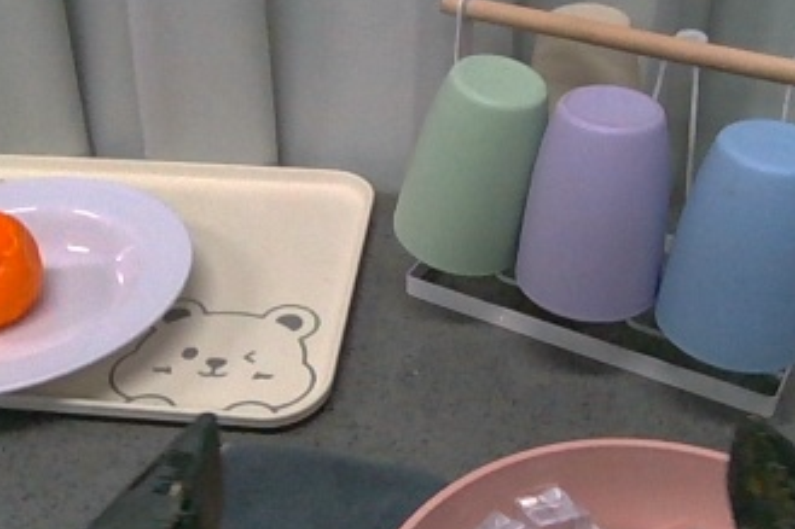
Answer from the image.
Operator: I need to line up with the purple cup at column 595, row 221. How far sideways? Tell me briefly.
Robot: From here, 9.8cm right.
Operator: If we only count the gripper's forward direction, how far is the purple cup at column 595, row 221 from the fingertips? Tell me briefly.
Robot: 33.6cm along the approach axis.
